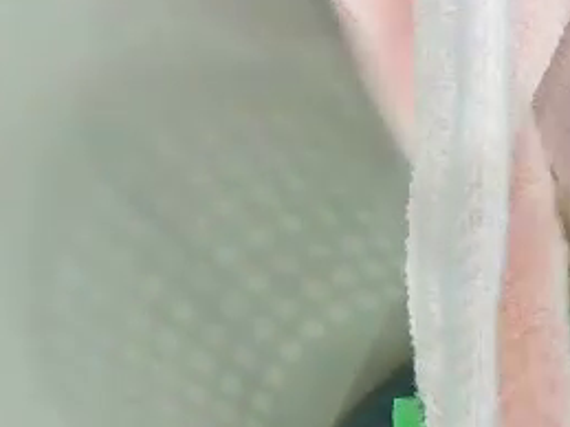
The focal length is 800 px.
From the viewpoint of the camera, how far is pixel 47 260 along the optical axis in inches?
18.69

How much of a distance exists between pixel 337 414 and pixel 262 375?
0.196 feet

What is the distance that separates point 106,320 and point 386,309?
18.0 cm

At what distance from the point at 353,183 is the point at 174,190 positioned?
0.11 meters

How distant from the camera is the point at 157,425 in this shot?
0.50 meters

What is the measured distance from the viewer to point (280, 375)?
1.676ft

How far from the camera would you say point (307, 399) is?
51.7 centimetres

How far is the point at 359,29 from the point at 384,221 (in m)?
0.12

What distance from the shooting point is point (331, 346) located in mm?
512

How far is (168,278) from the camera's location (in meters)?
0.49

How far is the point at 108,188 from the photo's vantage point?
0.47 meters

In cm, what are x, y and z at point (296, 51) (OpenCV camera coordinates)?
(0.5, -9.7, 47.5)

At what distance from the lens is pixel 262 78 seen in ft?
1.56

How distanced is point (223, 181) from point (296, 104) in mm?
64

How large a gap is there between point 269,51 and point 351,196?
10.3 cm

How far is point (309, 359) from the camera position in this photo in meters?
0.51

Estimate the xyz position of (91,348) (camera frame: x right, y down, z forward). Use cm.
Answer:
(-12.3, 8.3, 48.8)

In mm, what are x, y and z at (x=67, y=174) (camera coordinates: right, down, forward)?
(-131, -24, 467)
